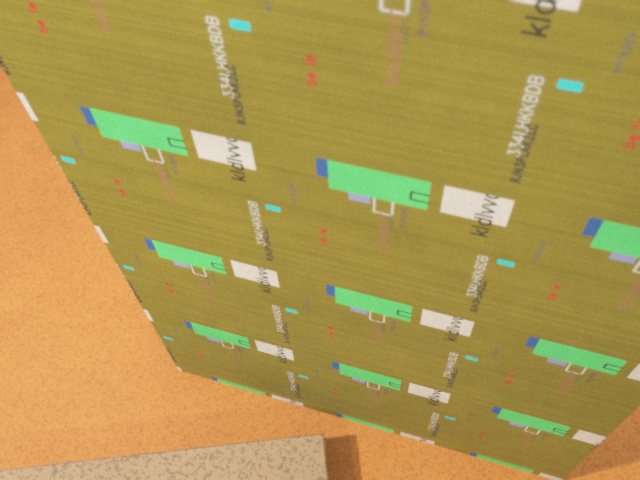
Give the depth of the surface at (526, 145) relative to the camera. Use meters. Leave out the unit.
0.152
Give the depth of the surface at (238, 279) relative to the camera. Use meters. Leave out the unit.
0.255
Give the depth of the surface at (345, 410) relative to the camera. Use meters. Leave out the unit.
0.345
Give the depth of the surface at (463, 299) relative to the camera. Use meters. Leave out the unit.
0.217
Give the depth of the surface at (490, 3) relative to the camera. Use meters. Leave out the unit.
0.125
Give the depth of the surface at (209, 118) relative to the camera. Use meters. Leave out the unit.
0.179
